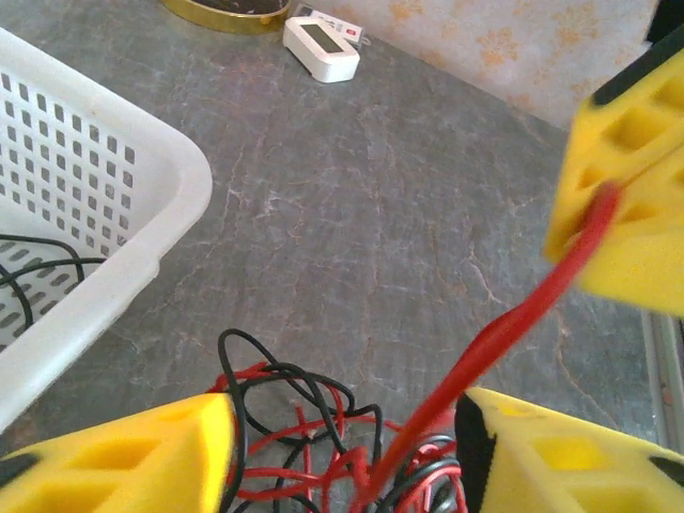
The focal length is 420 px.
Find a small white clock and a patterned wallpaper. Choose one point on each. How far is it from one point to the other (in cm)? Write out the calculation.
Small white clock: pixel (331, 59), depth ≈ 43.7 cm
Patterned wallpaper: pixel (540, 53), depth ≈ 54.5 cm
Offset in the image plane ≈ 27.8 cm
Depth offset = 54.5 − 43.7 = 10.8 cm
Straight-line distance = √(offset in the image plane² + depth offset²) = √(27.8² + 10.8²) = 29.8 cm
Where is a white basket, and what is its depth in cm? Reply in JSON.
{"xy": [100, 179], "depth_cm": 21.4}
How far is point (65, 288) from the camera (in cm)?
23.5
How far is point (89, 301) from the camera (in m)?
0.136
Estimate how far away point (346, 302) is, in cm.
29.3
